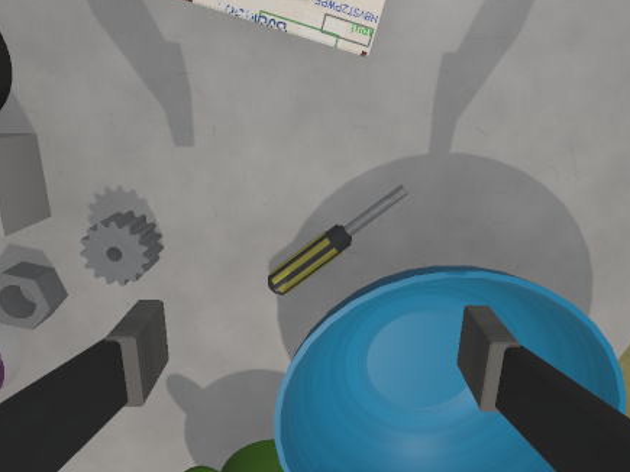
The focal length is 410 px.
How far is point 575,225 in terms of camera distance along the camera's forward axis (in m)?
0.23

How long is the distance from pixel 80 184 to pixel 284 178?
11.4 centimetres

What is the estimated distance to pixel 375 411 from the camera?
0.869 feet

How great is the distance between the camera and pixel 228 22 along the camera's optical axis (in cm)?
19.8

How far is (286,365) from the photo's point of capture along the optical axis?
0.26m

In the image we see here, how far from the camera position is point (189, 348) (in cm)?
26.0

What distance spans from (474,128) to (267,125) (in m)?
0.11

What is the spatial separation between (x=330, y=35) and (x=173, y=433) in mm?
267

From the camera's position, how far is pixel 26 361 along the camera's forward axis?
10.48 inches

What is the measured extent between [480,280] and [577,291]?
77 mm

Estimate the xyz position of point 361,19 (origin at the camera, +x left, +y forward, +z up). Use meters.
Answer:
(-0.022, 0.188, 0.103)

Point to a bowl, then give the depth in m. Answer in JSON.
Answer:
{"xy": [416, 419], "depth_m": 0.267}

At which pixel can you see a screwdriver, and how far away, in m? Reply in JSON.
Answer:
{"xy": [326, 248], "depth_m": 0.220}

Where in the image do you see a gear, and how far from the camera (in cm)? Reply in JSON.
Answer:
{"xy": [131, 242], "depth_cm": 21.6}

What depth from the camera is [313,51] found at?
0.660ft

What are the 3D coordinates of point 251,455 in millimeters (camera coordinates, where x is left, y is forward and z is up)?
(41, 273, -142)

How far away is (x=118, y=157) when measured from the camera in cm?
22.1

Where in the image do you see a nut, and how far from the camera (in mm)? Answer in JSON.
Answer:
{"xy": [16, 303], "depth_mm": 244}
